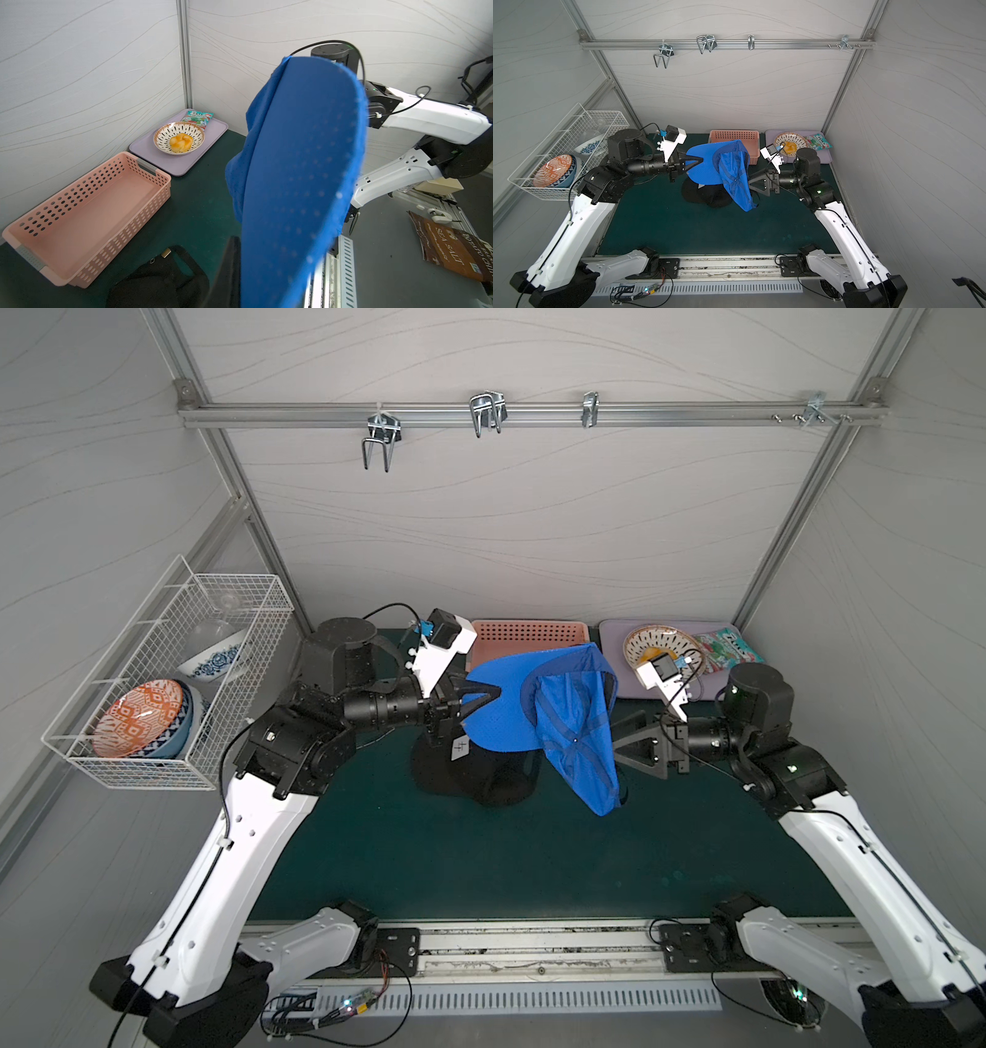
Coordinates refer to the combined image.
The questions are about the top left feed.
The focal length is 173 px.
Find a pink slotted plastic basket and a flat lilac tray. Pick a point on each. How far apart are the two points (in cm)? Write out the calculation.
Pink slotted plastic basket: pixel (87, 207), depth ≈ 49.3 cm
Flat lilac tray: pixel (184, 166), depth ≈ 64.8 cm
Offset in the image plane ≈ 24.3 cm
Depth offset = 64.8 − 49.3 = 15.5 cm
Total distance = √(offset in the image plane² + depth offset²) = √(24.3² + 15.5²) = 28.8 cm
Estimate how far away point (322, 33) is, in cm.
56.9
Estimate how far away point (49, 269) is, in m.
0.329
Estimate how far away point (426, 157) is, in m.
0.399
